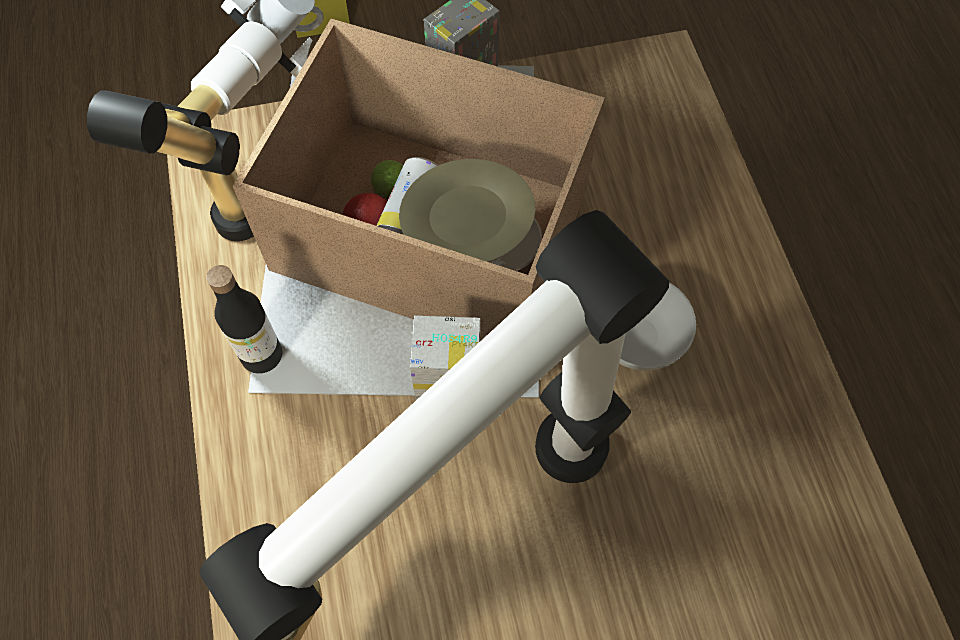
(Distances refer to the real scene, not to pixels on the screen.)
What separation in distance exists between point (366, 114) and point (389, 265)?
354 millimetres

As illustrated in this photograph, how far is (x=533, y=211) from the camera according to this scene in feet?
3.934

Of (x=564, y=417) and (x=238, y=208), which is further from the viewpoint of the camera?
(x=238, y=208)

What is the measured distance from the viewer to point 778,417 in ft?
4.020

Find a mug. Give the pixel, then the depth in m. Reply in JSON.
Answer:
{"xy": [284, 16], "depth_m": 1.308}

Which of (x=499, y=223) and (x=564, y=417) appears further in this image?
(x=499, y=223)

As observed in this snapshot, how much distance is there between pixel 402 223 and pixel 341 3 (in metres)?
1.473

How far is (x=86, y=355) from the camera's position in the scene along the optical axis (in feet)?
6.877

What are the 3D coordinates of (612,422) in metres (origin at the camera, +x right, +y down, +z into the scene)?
(0.152, 0.118, 1.017)

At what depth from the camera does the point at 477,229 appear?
1205 mm

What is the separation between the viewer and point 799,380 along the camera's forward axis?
1250 millimetres

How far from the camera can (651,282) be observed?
680 millimetres

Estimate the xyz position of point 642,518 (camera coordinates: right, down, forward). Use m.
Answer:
(0.213, 0.260, 1.163)

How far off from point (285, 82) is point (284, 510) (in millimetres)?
1604

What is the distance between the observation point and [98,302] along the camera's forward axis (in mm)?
2157

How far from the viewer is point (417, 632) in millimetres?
1100

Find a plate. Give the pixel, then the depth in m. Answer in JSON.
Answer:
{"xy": [469, 208], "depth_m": 1.226}

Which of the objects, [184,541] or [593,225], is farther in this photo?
[184,541]

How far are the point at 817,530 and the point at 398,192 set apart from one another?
723mm
